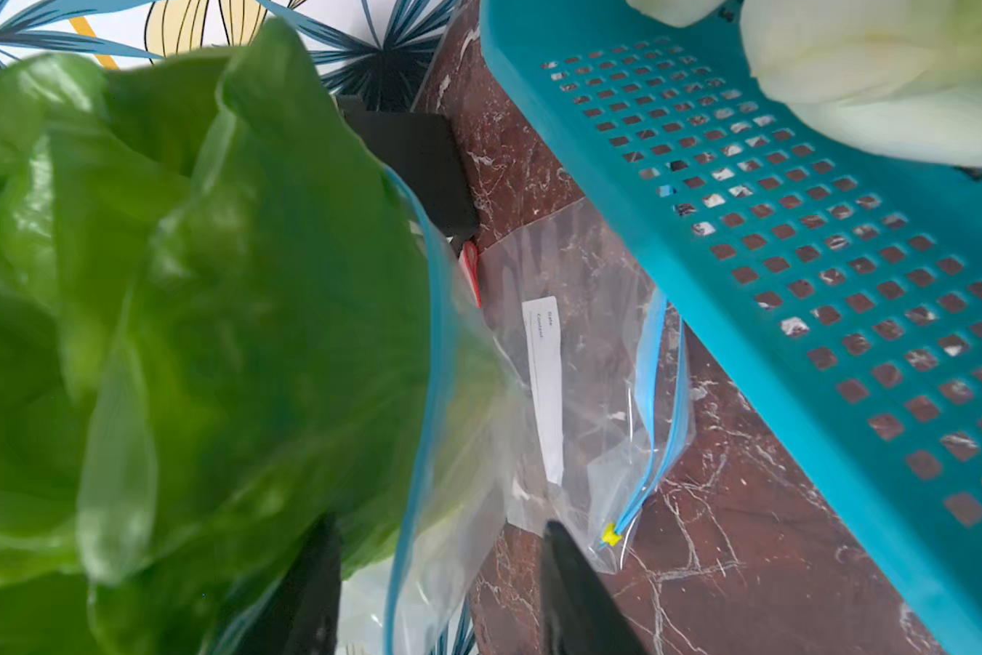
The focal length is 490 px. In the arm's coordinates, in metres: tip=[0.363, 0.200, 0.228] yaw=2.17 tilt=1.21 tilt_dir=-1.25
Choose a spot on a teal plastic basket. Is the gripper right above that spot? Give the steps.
Teal plastic basket: at (807, 289)
Spot straight below the gripper: (811, 434)
Gap right in the image ≈ -0.026 m
Gap up in the image ≈ 0.030 m
Image right, in the arm's axes = (cos(yaw), sin(yaw)) = (cos(2.17), sin(2.17)) = (-0.564, 0.826)
Image up, in the arm's axes = (-sin(yaw), cos(yaw)) = (-0.826, -0.564)
Move = gap right × image right + gap up × image up = -0.026 × (-0.564, 0.826) + 0.030 × (-0.826, -0.564) = (-0.010, -0.038) m
Target = tip + move = (0.363, 0.200) + (-0.010, -0.038) = (0.353, 0.162) m
Distance to move = √((-0.010)² + (-0.038)²) = 0.039 m
Lined up (within 0.02 m)? 0.039 ≥ 0.02, so no
